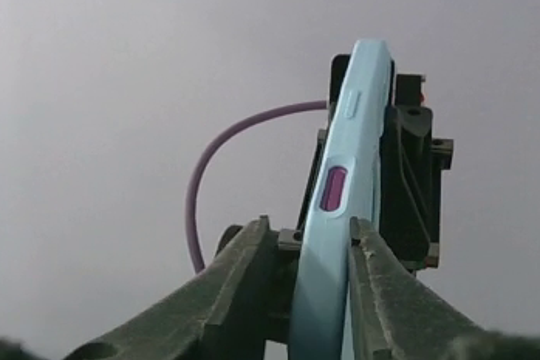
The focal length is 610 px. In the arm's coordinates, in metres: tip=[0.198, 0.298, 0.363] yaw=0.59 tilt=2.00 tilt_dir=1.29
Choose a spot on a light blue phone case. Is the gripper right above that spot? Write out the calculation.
Light blue phone case: at (348, 181)
Where the gripper would land: (318, 239)
Offset right in the image: about 0.016 m
Offset up in the image: about 0.015 m
Image right, in the arm's axes = (cos(yaw), sin(yaw)) = (cos(0.59), sin(0.59)) = (0.831, 0.556)
Image up, in the arm's axes = (-sin(yaw), cos(yaw)) = (-0.556, 0.831)
Move = offset right * image right + offset up * image up = 0.016 * (0.831, 0.556) + 0.015 * (-0.556, 0.831) = (0.005, 0.021) m
New position = tip + move = (0.198, 0.298) + (0.005, 0.021) = (0.203, 0.319) m
Length of the move = sqrt(0.005^2 + 0.021^2) = 0.022 m
Lined up (within 0.02 m)? 0.022 >= 0.02, so no
